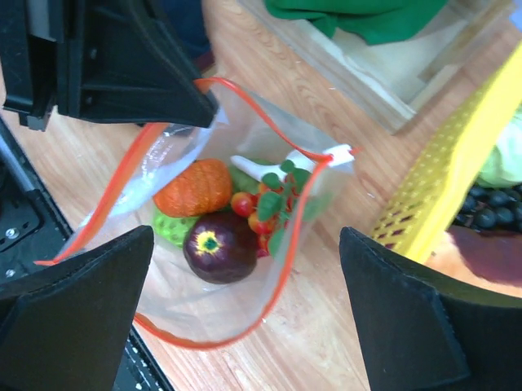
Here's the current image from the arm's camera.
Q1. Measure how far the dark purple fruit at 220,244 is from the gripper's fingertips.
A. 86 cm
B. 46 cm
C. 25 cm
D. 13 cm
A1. D

